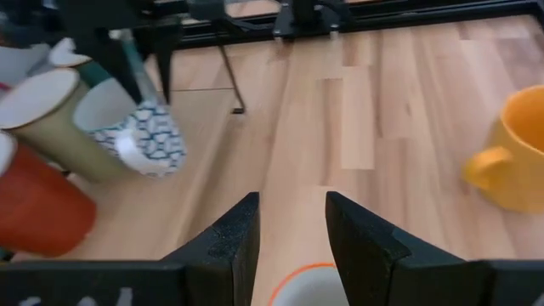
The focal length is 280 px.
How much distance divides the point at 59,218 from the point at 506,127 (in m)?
0.424

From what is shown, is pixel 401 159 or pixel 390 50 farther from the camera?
pixel 390 50

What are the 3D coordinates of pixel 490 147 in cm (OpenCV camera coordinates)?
(19.8, -0.7, 24.5)

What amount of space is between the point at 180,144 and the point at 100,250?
0.144 m

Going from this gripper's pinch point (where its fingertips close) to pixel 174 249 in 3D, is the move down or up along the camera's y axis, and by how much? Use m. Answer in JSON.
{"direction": "down", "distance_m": 0.077}

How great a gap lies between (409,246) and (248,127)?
0.373m

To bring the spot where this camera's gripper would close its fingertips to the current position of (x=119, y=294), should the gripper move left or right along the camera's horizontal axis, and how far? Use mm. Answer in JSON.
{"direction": "left", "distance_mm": 30}

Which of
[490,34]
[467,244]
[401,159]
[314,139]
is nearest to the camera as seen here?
[467,244]

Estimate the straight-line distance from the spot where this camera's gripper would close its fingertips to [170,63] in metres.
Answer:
0.217

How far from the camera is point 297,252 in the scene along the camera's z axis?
29.7 centimetres

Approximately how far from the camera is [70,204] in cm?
29.0

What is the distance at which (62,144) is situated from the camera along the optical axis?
0.941 feet

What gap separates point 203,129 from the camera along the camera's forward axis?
0.376 metres

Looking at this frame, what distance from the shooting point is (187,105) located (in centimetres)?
41.3

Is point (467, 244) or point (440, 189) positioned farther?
point (440, 189)

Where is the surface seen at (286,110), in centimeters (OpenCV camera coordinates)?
(2.5, -7.0, 42.9)

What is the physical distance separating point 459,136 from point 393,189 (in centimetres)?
11.7

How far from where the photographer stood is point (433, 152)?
33.6 cm

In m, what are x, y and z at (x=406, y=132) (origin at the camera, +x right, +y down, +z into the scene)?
(0.180, -0.031, 0.362)

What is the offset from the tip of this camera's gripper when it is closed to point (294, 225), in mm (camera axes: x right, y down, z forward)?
(17, 61, 206)

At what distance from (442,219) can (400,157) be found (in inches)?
3.38

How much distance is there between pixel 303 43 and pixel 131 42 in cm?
34.6

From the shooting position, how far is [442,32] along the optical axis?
0.467 meters

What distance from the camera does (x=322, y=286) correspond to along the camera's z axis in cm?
19.7

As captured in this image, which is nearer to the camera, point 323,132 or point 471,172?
point 471,172

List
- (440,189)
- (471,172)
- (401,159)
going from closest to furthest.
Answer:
1. (471,172)
2. (440,189)
3. (401,159)

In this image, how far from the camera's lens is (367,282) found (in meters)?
0.071
